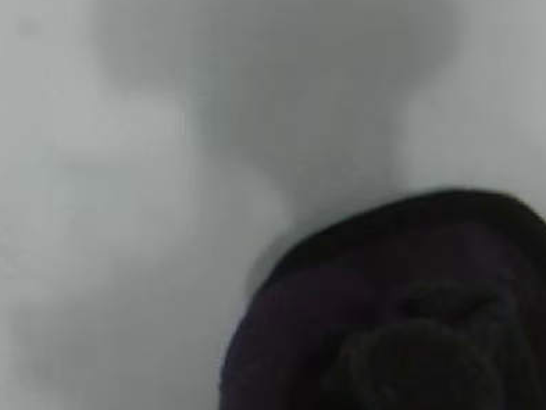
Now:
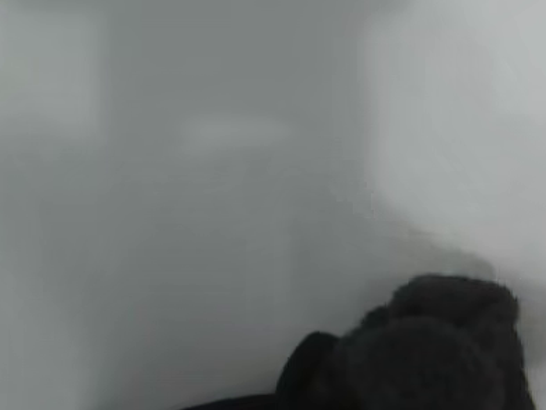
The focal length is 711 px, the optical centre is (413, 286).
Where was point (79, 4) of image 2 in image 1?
out of view
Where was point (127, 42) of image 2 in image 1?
out of view
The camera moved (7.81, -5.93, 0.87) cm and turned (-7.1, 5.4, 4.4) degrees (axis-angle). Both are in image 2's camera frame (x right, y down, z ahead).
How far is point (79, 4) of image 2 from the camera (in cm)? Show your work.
In image 1: out of view, so can't triangulate
Estimated depth ~ 14.4 cm
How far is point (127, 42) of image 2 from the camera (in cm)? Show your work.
In image 1: out of view, so can't triangulate
Estimated depth ~ 14.3 cm
